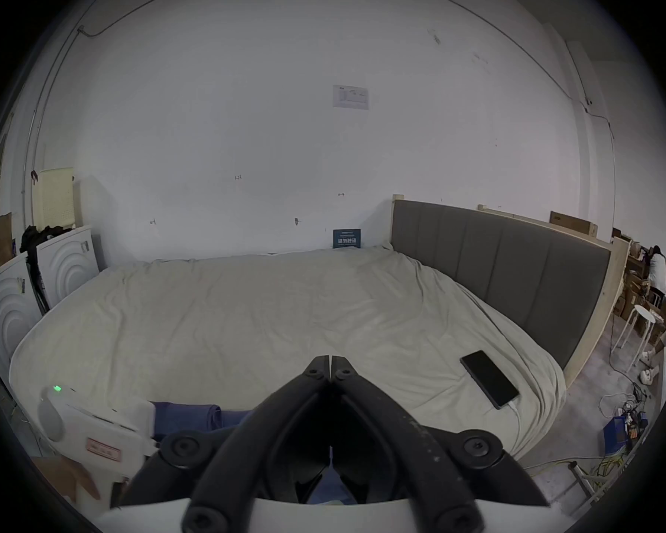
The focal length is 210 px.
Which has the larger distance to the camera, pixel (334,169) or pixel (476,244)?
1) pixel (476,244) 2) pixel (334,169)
2)
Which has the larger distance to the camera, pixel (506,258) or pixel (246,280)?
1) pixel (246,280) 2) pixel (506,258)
1)
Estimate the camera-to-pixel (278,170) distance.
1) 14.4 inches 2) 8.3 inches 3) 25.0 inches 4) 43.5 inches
4)
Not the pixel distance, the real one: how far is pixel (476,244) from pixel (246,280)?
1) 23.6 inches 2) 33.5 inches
2)
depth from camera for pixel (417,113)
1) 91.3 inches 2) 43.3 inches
2)
